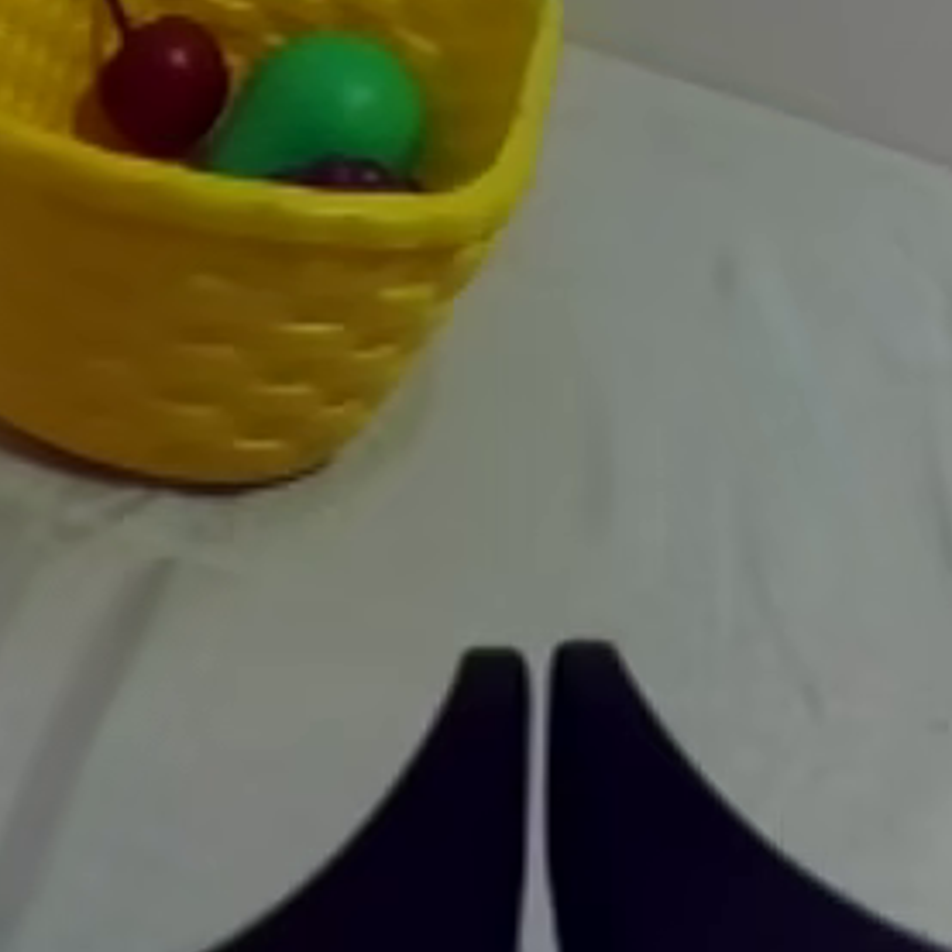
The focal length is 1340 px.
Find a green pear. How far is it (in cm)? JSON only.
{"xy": [328, 101], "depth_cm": 41.7}
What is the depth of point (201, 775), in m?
0.290
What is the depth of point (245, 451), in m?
0.338
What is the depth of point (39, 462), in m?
0.350
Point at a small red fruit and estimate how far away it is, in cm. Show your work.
Position in the image: (166, 84)
Edge pixels: (113, 128), (183, 14)
Size in pixels = √((183 − 113)² + (128 − 14)²) = 134 px
Physical size ≈ 4.7 cm
Depth = focal length × physical size ÷ size in pixels = 1340 × 4.7 ÷ 134 = 47.0 cm
